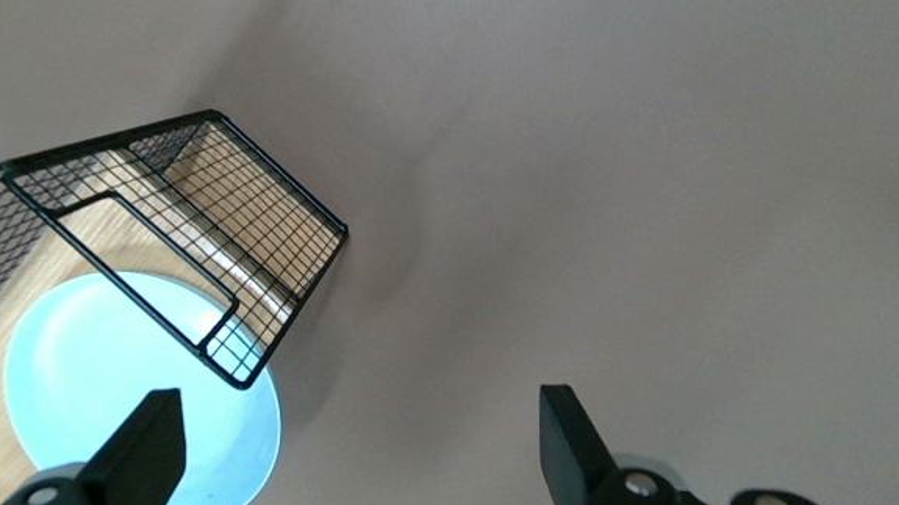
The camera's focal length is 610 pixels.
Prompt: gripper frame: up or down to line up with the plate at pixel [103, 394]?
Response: down

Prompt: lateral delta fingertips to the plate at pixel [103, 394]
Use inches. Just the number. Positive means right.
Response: -7.3

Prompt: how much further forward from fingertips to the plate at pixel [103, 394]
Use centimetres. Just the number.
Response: 22.4

